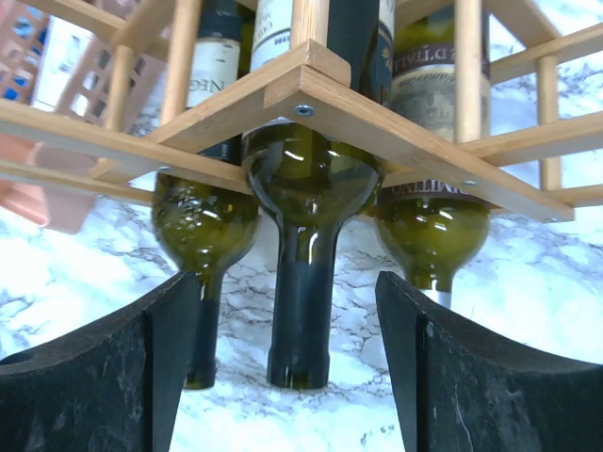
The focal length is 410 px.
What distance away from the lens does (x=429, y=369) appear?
0.088 m

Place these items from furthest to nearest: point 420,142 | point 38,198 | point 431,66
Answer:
1. point 38,198
2. point 431,66
3. point 420,142

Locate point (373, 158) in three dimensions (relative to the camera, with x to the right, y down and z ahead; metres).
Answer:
(0.034, -0.031, 0.190)

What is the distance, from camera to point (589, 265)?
0.335 meters

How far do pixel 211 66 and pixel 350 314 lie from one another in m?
0.217

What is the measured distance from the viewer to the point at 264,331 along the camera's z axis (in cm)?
34.6

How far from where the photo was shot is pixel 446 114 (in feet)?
0.804

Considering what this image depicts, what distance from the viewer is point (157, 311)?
0.106 metres

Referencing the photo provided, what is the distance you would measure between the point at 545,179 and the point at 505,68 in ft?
0.305

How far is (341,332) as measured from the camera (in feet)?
1.114

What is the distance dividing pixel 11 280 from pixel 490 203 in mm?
402

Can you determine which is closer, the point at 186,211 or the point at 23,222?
the point at 186,211

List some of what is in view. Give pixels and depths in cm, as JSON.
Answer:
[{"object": "wine bottle", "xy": [308, 188], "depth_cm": 19.0}, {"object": "wine rack", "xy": [344, 99], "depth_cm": 13.0}]

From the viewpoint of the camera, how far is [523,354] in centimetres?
7.4

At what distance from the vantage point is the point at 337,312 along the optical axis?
0.343 meters

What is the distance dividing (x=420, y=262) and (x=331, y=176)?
10.2cm

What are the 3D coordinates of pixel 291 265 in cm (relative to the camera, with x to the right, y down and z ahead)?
(-0.5, 1.8, 19.3)

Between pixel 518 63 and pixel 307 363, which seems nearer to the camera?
pixel 307 363
